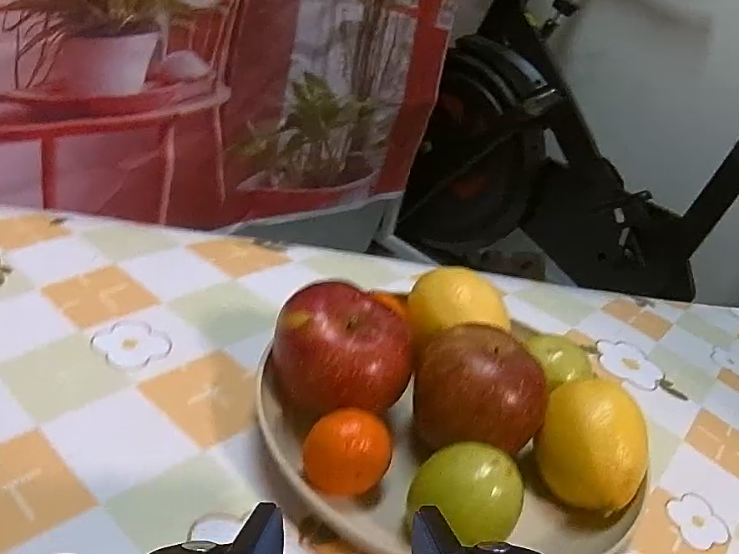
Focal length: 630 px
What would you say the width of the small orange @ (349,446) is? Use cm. 3.6 cm
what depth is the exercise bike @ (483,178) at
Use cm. 128.9 cm
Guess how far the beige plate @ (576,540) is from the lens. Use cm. 26.2 cm
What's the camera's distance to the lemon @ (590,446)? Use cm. 25.9 cm
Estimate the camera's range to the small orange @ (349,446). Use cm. 24.8 cm
